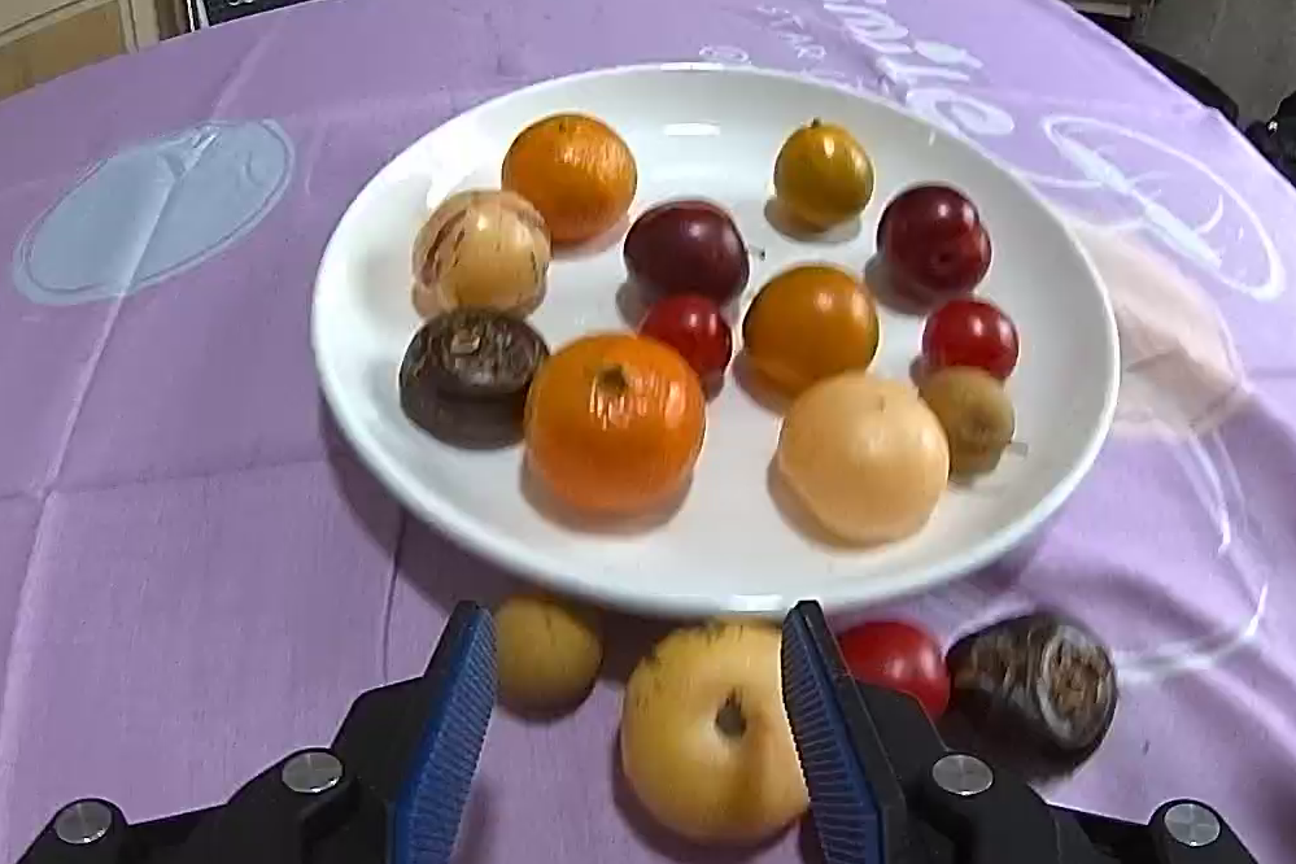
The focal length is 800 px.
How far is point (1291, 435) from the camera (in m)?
0.222
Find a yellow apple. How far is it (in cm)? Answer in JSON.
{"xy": [712, 768], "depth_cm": 14.2}
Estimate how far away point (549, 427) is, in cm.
18.9
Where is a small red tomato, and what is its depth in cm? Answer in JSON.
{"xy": [885, 650], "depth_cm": 16.4}
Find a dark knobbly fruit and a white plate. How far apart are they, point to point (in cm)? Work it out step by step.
Dark knobbly fruit: at (467, 370), depth: about 21.2 cm
White plate: at (705, 130), depth: about 32.4 cm
Offset across the image: about 13.2 cm
Depth offset = 32.4 - 21.2 = 11.2 cm
Distance = sqrt(offset across the image^2 + depth offset^2) = sqrt(13.2^2 + 11.2^2) = 17.3 cm
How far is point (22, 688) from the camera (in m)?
0.172
